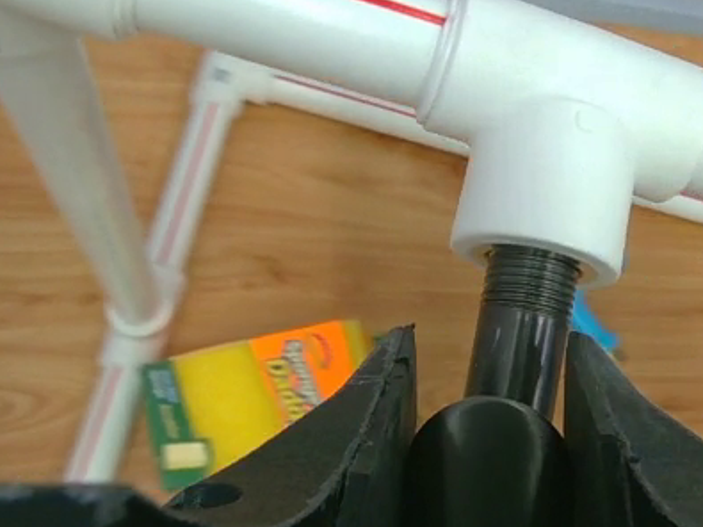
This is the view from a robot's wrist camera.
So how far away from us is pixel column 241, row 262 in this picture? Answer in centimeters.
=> About 54.8 cm.
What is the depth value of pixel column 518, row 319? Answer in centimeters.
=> About 14.6 cm.
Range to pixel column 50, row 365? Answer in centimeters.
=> About 51.4 cm.
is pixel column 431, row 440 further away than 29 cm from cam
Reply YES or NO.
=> NO.
